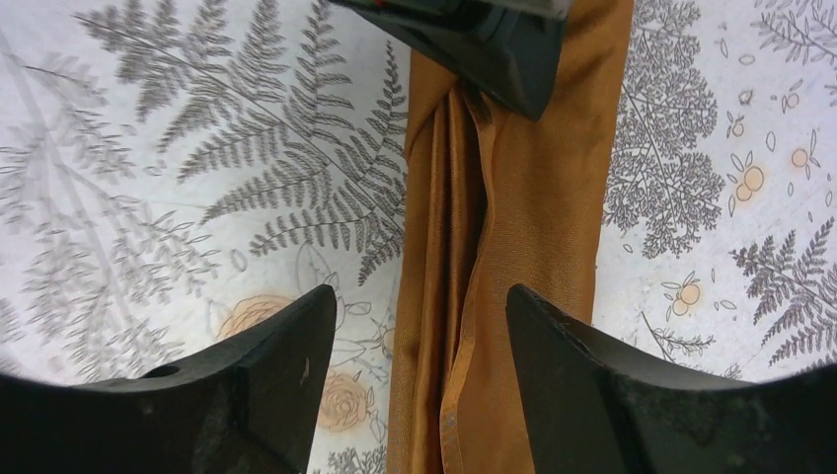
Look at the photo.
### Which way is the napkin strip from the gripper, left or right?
Right

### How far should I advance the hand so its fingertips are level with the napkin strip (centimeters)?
Approximately 3.4 centimetres

